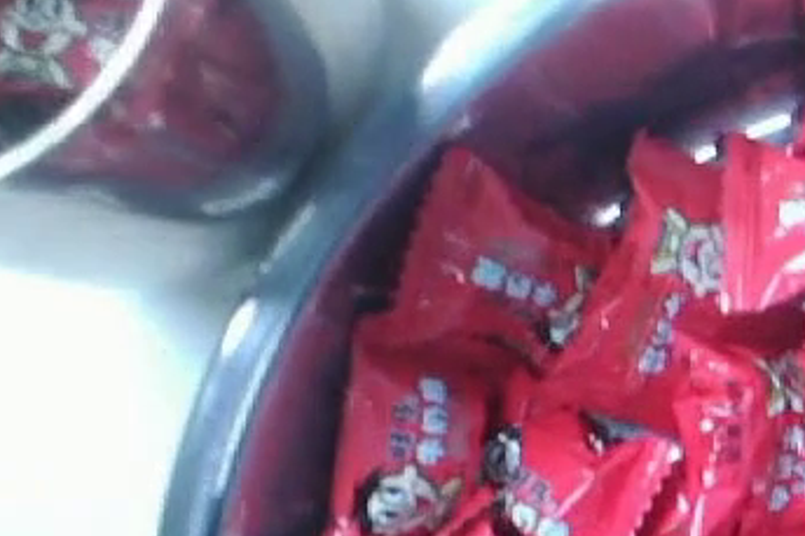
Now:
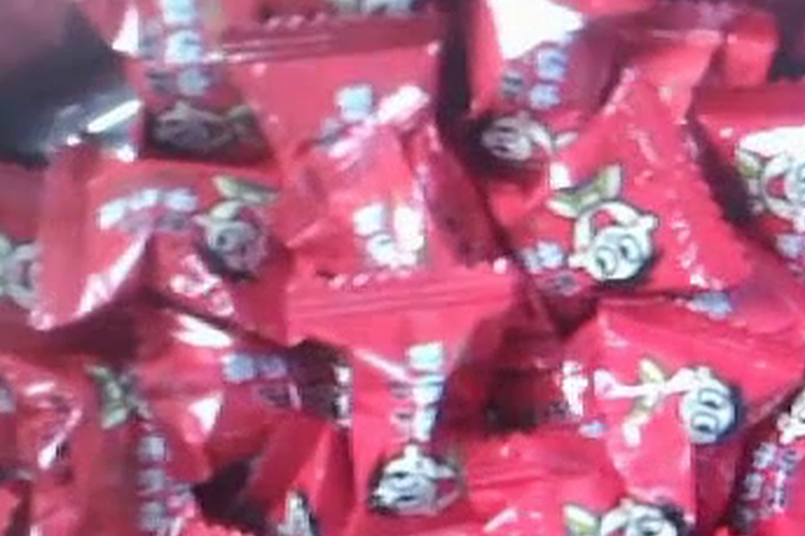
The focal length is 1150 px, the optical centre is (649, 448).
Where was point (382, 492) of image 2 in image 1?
out of view
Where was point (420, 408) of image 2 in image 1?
out of view
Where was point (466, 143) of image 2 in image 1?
out of view
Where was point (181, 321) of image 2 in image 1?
out of view
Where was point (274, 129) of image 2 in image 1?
out of view
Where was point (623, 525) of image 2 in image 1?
out of view
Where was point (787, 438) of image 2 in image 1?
out of view
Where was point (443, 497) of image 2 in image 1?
out of view
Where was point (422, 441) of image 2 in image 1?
out of view
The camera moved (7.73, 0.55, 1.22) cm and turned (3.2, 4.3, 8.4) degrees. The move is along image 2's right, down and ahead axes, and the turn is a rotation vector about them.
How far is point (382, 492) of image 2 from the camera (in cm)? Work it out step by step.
Same point in image 1: out of view, so can't triangulate
Estimated depth ~ 14.7 cm
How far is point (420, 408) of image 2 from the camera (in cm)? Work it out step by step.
Same point in image 1: out of view, so can't triangulate
Estimated depth ~ 14.6 cm
